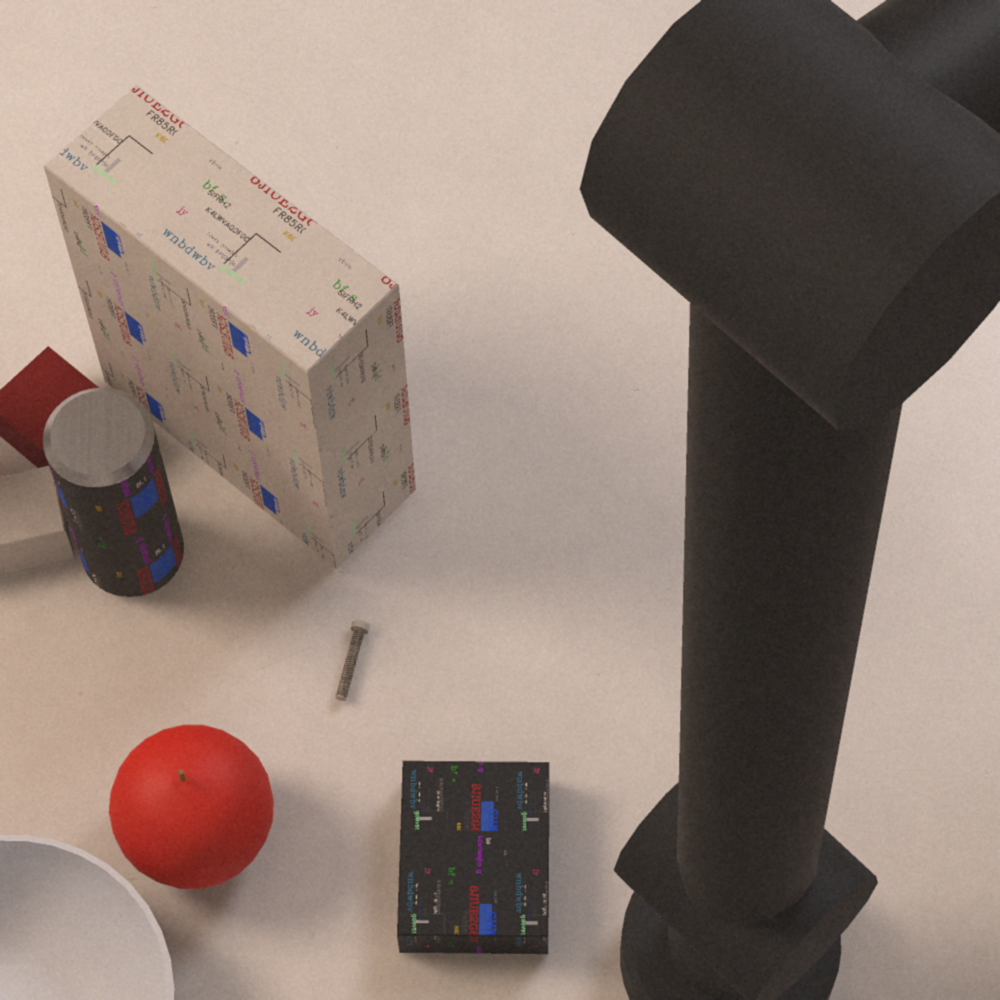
What's the z-distance of the surface at <202, 104> from the camera? A rough figure will do. Don't use digits.

One hundred fifty-four centimetres.

Compute the depth of the bolt at <351, 658> in camera coordinates. A rough figure will do. Don't use digits.

One hundred thirty-eight centimetres.

depth check: the surface at <739, 516> beyond the box at <474, 857>? Answer yes or no.

No.

What's the camera depth reading for the can at <114, 491>? A rough figure will do. Don't use digits.

One hundred thirty centimetres.

Estimate depth: the surface at <228, 613>. A rough figure will do. Don't use digits.

One hundred forty centimetres.

